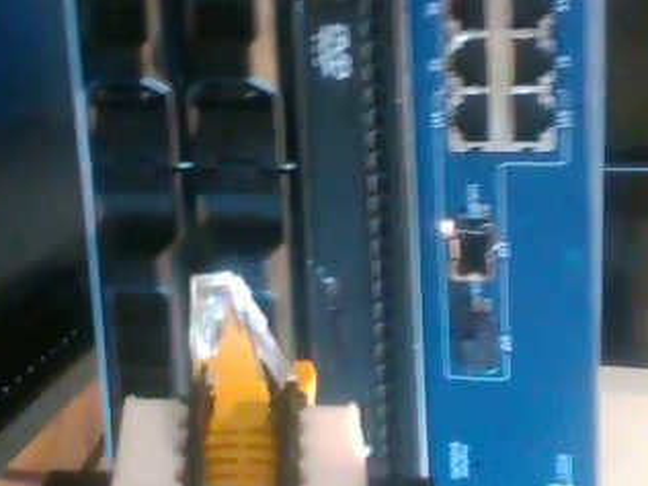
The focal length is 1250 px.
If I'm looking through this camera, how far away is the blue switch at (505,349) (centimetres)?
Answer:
Somewhere near 32.9 cm.
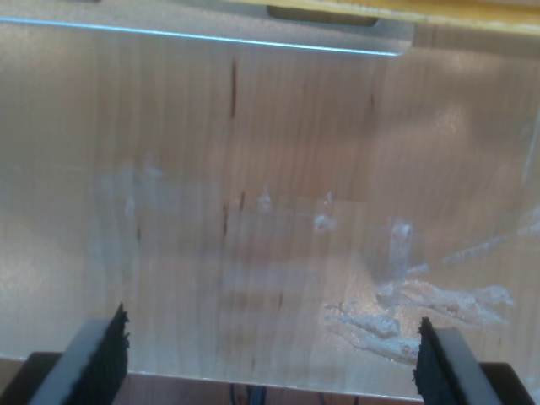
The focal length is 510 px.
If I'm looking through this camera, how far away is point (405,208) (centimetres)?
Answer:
Somewhere near 15.8 cm.
